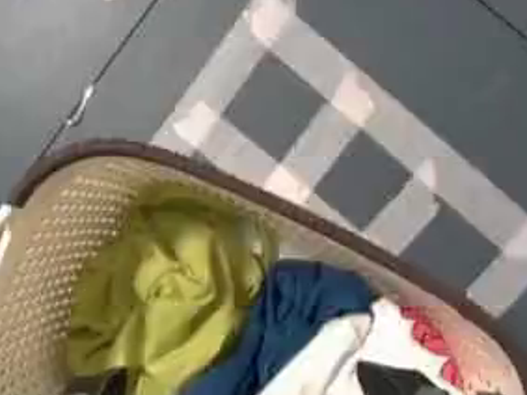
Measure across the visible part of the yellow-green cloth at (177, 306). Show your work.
True size ≈ 14.8 cm
Edges: (90, 262), (233, 334)
Size in pixels = √((233 - 90)² + (334 - 262)²) = 160 px
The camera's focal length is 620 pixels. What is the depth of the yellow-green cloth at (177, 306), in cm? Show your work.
Distance from the camera = focal length × true size / size in pixels = 620 × 14.8 / 160 = 57.4 cm
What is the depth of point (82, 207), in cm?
50.0
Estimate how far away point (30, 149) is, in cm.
65.4
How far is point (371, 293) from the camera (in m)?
0.552
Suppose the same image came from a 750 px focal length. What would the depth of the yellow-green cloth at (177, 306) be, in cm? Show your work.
Distance from the camera = focal length × true size / size in pixels = 750 × 14.8 / 160 = 69.4 cm
